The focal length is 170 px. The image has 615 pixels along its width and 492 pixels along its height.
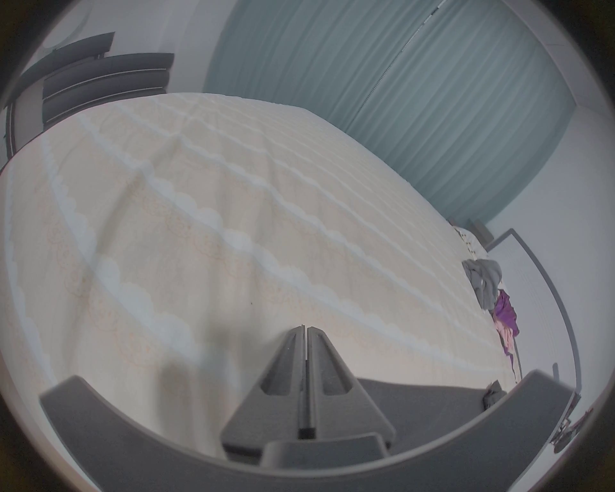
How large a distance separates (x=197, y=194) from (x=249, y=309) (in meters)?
0.107

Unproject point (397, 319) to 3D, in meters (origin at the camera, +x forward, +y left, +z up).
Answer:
(0.155, -0.096, -0.078)

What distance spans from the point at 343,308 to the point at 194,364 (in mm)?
112

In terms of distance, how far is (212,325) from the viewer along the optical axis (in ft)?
0.265

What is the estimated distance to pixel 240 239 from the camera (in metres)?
0.122

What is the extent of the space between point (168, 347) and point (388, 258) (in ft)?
0.802

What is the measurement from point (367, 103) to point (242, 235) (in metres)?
1.537

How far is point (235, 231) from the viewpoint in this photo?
123mm

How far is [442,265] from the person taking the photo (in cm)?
34.4

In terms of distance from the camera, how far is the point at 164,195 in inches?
4.21

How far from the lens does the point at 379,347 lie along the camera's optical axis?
126mm

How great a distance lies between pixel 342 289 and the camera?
145 millimetres

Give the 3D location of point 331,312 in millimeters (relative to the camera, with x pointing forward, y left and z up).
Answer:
(125, -19, -52)

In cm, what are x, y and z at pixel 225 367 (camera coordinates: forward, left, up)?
(7.1, 4.3, -6.5)

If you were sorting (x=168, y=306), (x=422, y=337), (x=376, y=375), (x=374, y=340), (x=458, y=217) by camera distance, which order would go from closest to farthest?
1. (x=168, y=306)
2. (x=376, y=375)
3. (x=374, y=340)
4. (x=422, y=337)
5. (x=458, y=217)

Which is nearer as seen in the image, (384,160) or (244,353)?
(244,353)

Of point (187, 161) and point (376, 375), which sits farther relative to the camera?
point (187, 161)

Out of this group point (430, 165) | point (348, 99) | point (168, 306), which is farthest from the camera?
point (430, 165)

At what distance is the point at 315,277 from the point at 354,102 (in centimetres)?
153.8

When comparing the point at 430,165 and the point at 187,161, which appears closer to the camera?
the point at 187,161

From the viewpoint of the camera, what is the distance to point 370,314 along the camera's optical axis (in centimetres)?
14.3

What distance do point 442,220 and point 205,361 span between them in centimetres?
131.1

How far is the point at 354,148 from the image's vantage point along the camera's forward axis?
68.8 cm
